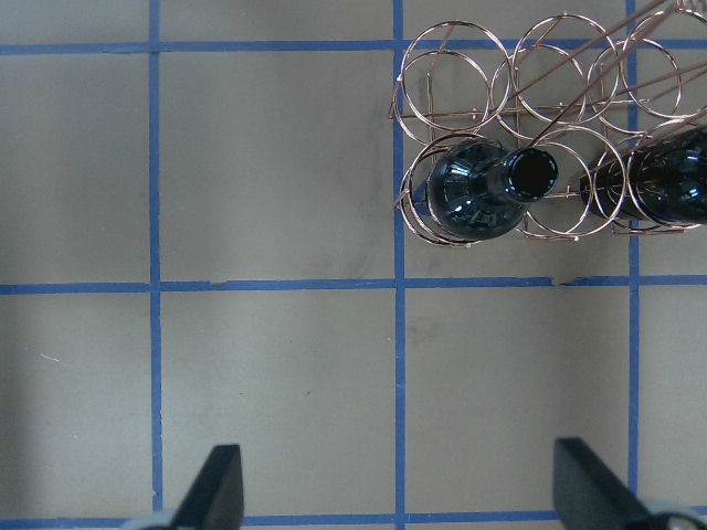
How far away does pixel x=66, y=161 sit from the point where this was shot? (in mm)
507
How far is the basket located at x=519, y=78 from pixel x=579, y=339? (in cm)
27.1
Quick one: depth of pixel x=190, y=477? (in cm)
51.4
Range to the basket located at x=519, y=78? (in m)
0.515
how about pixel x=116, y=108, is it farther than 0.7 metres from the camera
no
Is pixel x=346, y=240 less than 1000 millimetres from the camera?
yes
